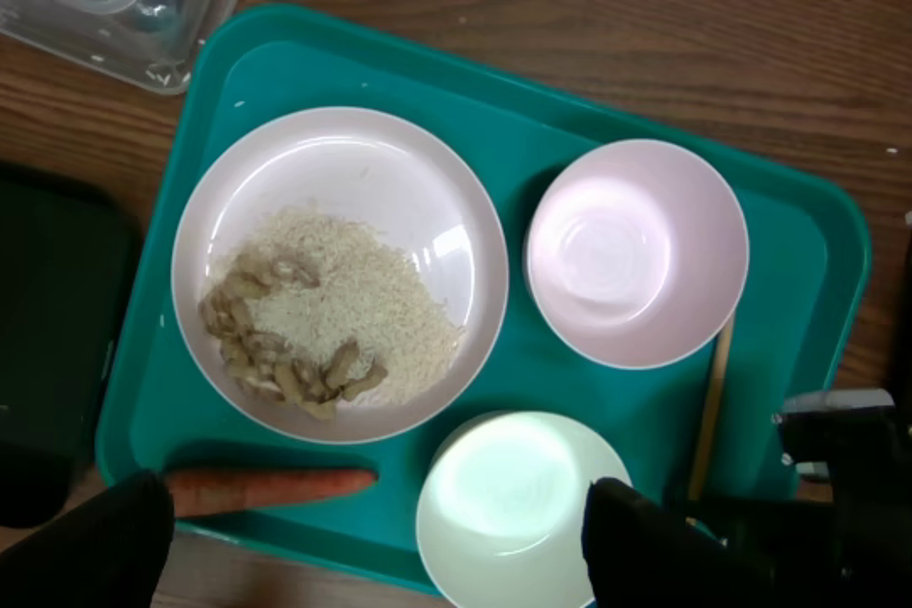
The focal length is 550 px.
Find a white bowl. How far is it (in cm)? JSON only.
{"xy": [639, 242], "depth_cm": 32.5}
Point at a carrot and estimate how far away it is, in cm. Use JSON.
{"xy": [211, 490], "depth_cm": 30.1}
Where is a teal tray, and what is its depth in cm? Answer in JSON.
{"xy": [289, 59], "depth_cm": 31.2}
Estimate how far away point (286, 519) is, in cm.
33.0
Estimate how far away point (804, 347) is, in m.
0.338
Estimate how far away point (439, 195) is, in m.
0.315
